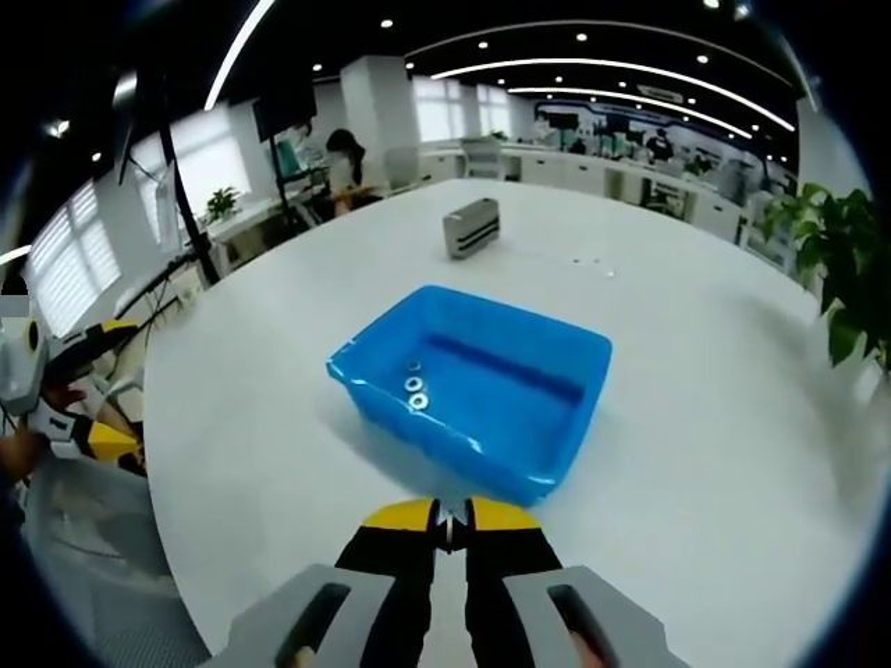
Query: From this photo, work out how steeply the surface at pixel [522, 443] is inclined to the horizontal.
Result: about 0°
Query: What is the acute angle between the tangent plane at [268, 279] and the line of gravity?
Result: about 90°
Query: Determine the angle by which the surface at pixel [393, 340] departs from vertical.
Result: about 5°
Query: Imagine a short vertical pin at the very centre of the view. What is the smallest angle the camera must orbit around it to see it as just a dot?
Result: about 51°
